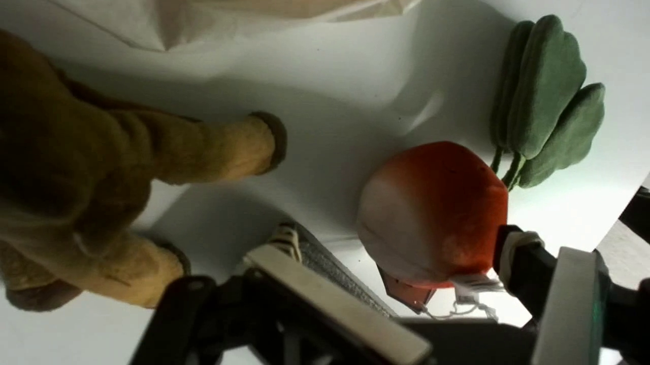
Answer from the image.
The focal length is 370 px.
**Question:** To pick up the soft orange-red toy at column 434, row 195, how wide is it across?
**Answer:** approximately 7.6 centimetres

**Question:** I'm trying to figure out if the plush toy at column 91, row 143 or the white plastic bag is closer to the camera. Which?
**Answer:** the plush toy

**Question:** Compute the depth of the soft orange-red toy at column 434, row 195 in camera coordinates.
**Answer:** approximately 17.7 centimetres

